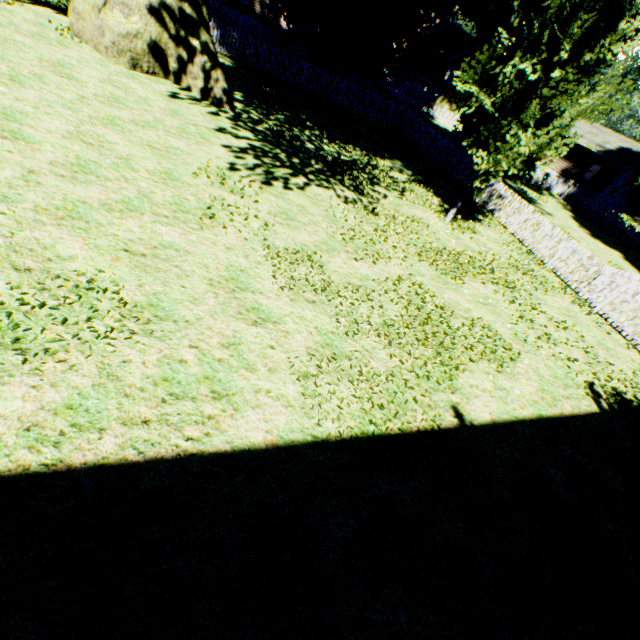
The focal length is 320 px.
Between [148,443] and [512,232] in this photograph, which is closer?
[148,443]

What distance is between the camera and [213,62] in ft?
35.2

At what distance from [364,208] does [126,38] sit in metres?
8.88

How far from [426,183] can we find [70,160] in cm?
1389

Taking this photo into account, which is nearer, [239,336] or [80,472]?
[80,472]

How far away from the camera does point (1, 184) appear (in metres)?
4.88

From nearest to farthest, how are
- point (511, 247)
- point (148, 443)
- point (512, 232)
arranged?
point (148, 443)
point (511, 247)
point (512, 232)

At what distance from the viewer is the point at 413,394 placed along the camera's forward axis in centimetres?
518

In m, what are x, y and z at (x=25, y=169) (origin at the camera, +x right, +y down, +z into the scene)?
(-4.88, -2.49, 5.30)

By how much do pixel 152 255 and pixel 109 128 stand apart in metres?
4.55

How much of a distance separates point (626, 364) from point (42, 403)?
43.4ft

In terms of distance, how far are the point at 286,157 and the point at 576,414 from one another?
10571 millimetres

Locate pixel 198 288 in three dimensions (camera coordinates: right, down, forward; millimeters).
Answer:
(-1881, -488, 4953)

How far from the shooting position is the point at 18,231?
4.41 m

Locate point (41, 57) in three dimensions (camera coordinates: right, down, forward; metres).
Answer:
(-7.38, -6.96, 8.48)

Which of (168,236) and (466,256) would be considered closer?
(168,236)

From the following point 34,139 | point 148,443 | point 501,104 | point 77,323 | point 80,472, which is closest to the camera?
point 80,472

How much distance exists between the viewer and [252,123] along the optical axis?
37.8 feet

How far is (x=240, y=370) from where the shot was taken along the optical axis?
4.23 metres

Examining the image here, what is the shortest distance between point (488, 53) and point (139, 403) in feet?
38.8

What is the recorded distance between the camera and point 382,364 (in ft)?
17.7

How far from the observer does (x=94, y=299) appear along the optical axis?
4129mm

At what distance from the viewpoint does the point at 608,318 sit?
11.1 m
